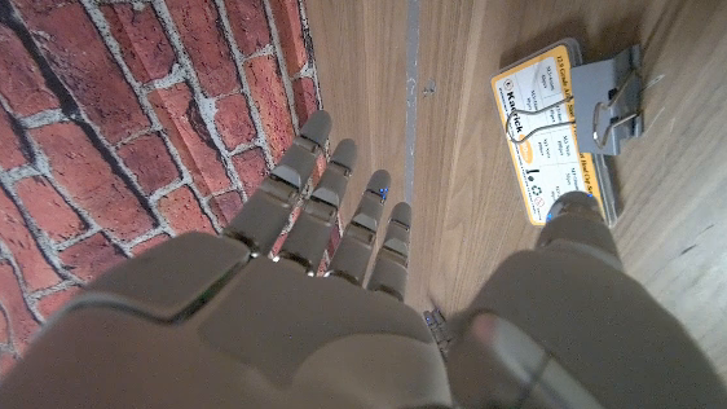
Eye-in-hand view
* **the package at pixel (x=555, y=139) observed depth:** 22cm
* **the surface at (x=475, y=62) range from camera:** 26cm
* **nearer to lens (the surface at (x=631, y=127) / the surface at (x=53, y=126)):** the surface at (x=631, y=127)
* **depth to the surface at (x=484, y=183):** 31cm
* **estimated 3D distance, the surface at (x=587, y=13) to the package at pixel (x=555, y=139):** 7cm
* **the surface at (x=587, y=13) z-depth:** 18cm
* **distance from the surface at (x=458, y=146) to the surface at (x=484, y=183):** 5cm
